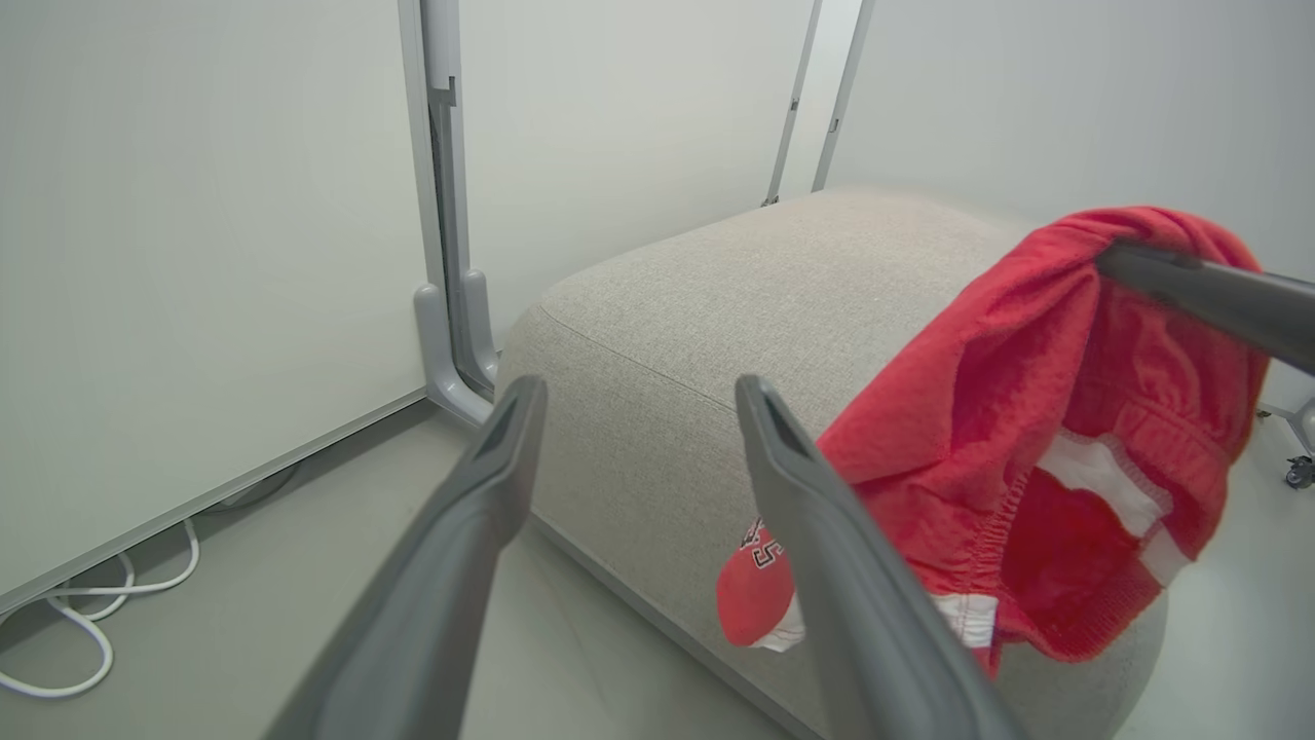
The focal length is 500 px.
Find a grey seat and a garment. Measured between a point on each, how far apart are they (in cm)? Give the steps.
Grey seat: pixel (787, 294), depth ≈ 48.2 cm
Garment: pixel (1034, 448), depth ≈ 16.3 cm
Difference across the image ≈ 8.9 cm
Depth difference = 48.2 - 16.3 = 31.9 cm
Total distance = √(difference across the image² + depth difference²) = √(8.9² + 31.9²) = 33.1 cm
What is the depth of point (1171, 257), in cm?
14.5
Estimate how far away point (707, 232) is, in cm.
67.2
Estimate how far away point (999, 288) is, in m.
0.157
